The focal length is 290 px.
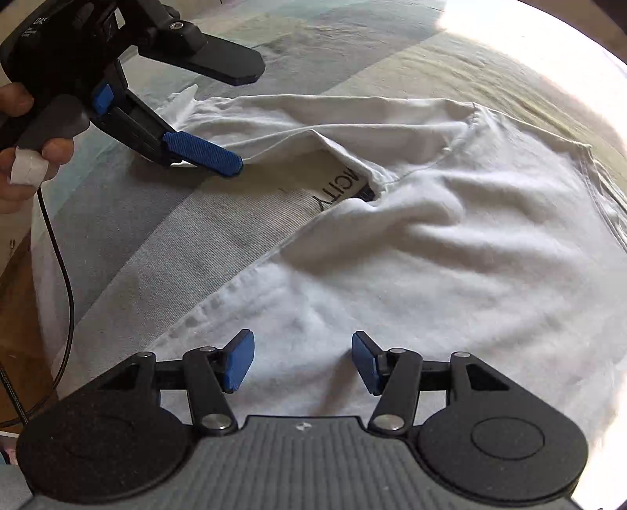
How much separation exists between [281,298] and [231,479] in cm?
15.6

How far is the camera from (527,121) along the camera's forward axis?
0.217 metres

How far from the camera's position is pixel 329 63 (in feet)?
1.014

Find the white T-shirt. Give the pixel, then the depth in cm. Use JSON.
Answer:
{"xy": [431, 275], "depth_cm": 18.1}

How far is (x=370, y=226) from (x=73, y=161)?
531mm

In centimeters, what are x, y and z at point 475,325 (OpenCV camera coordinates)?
(11.0, 3.6, 16.0)

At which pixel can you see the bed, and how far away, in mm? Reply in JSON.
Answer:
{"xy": [392, 51], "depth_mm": 302}

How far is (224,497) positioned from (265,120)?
1.003 ft

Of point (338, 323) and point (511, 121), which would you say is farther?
point (511, 121)

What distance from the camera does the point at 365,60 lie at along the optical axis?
0.299m

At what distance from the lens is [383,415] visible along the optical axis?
6.3 cm

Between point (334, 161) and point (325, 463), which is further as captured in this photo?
point (334, 161)

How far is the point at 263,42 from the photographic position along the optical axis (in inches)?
15.15

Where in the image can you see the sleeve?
(314, 122)

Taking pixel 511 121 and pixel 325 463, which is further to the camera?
pixel 511 121

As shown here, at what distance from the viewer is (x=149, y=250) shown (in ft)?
0.791

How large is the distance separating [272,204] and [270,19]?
51.8cm

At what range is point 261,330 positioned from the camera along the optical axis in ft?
0.617

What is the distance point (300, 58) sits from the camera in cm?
32.9

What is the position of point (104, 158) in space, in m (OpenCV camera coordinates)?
(-0.299, -0.166, 0.343)
